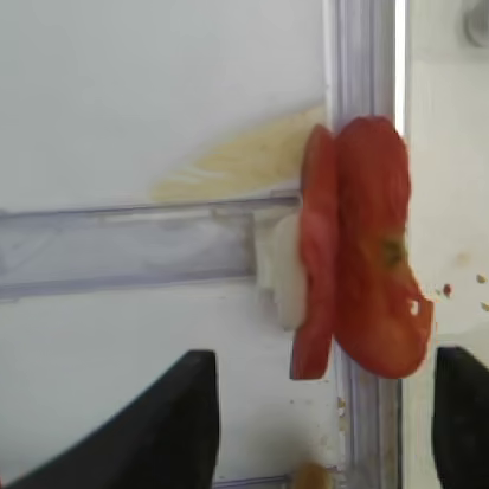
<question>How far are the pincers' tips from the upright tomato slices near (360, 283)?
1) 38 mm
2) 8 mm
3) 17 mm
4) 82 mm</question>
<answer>4</answer>
